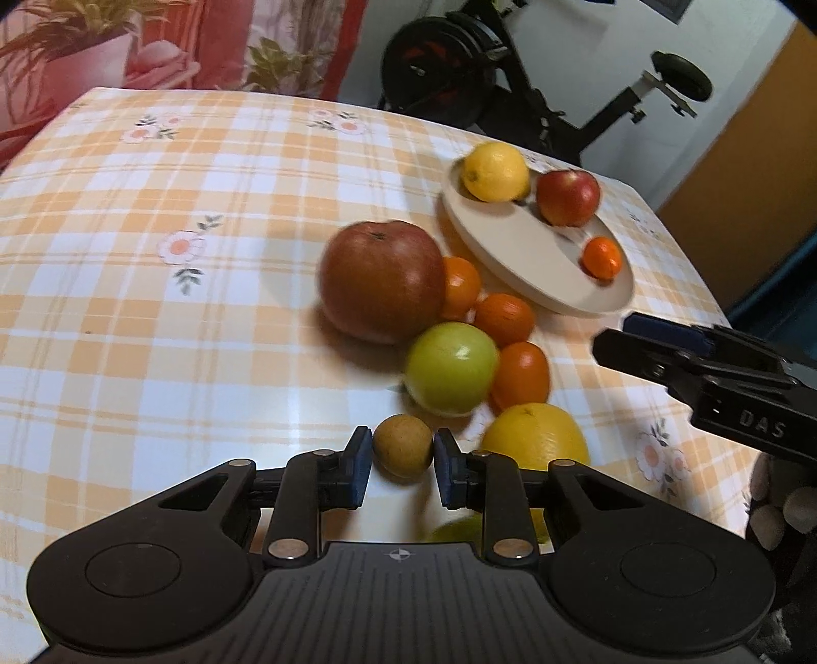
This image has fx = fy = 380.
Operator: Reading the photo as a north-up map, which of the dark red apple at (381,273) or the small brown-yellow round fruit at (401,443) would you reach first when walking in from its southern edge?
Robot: the small brown-yellow round fruit
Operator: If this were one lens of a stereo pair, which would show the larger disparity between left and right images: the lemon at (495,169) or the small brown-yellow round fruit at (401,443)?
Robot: the small brown-yellow round fruit
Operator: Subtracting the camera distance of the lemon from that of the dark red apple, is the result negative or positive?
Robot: negative
